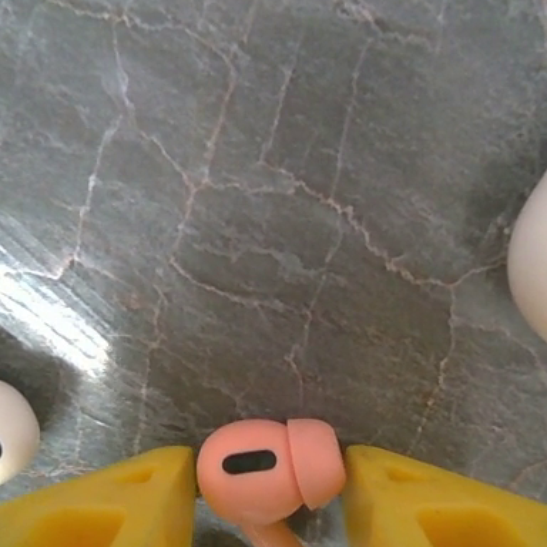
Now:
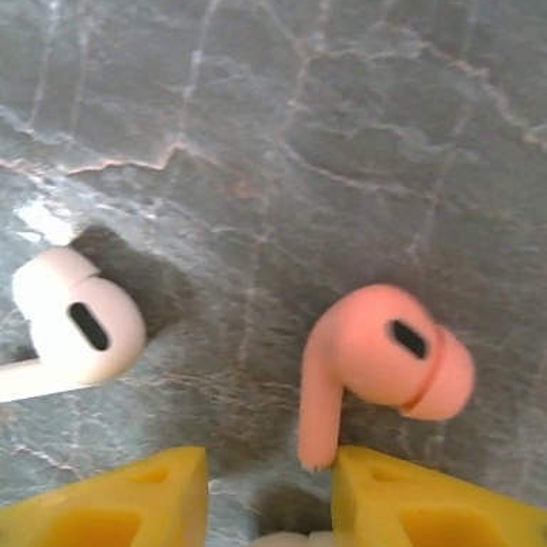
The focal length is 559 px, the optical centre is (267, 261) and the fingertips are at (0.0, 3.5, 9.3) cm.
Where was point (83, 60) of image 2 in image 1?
out of view
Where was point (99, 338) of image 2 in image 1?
out of view
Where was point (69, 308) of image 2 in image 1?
out of view
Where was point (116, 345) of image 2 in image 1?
[7, 452]
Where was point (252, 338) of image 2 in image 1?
[146, 433]
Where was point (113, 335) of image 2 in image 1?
[4, 444]
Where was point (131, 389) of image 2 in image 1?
[28, 480]
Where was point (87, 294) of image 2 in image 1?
out of view
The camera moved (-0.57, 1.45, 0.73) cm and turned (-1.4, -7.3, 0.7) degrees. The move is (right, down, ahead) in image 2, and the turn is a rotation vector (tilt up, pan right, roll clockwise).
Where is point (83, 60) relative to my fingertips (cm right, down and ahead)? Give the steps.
Match in image 1: out of view, so can't triangulate
Depth by eye ≈ 7.9 cm
Right of the camera = (x − centre x) × depth / focal length = (83 − 267) × 7.9 / 559 = -2.6 cm
Down from the camera = (y − centre y) × depth / focal length = (60 − 261) × 7.9 / 559 = -2.8 cm
From the fingertips = (right, down, depth) − fingertips = (-2.6, -2.8, 7.9) − (0.0, 3.5, 9.3) = (-2.6, -6.3, -1.4) cm
Between the fingers? no
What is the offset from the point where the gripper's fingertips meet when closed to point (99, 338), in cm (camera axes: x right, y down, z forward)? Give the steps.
Match in image 1: out of view, so can't triangulate
Depth by eye ≈ 7.8 cm
Right of the camera = (x − centre x) × depth / focal length = (99 − 267) × 7.8 / 559 = -2.3 cm
Down from the camera = (y − centre y) × depth / focal length = (338 − 261) × 7.8 / 559 = 1.1 cm
From the fingertips = (right, down, depth) − fingertips = (-2.3, 1.1, 7.8) − (0.0, 3.5, 9.3) = (-2.3, -2.4, -1.5) cm
Between the fingers? no
